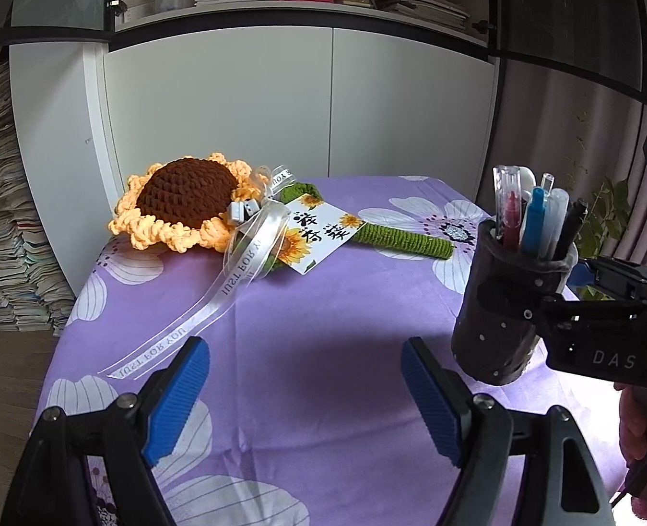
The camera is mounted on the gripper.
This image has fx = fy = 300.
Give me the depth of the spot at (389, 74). About 60.2 cm.
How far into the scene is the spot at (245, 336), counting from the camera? I'd estimate 22.6 cm.
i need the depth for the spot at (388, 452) The depth is 15.4 cm.
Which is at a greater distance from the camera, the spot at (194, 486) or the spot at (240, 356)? The spot at (240, 356), it's more distant.
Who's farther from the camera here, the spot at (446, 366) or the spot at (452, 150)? The spot at (452, 150), I'd say.
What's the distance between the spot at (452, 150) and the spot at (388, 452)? Around 84.5 cm.
